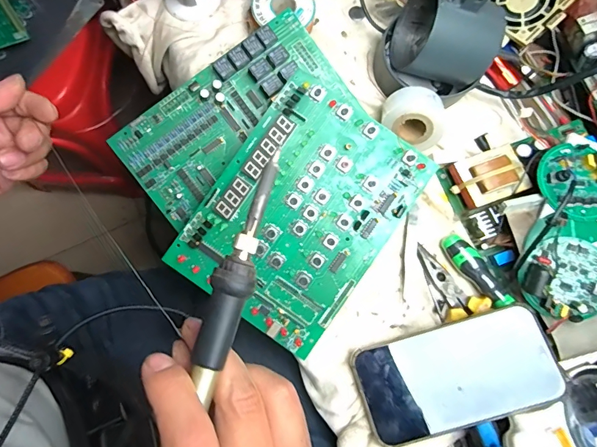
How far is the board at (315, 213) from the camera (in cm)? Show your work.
Edge pixels: (382, 124), (243, 319)
Actual span ≈ 21.8 cm
Apparent span = sqrt((382 - 243)^2 + (319 - 124)^2) = 239 px
Focal length ≈ 390 px
Depth = focal length * actual span / apparent span = 390 * 21.8 / 239 = 35.6 cm
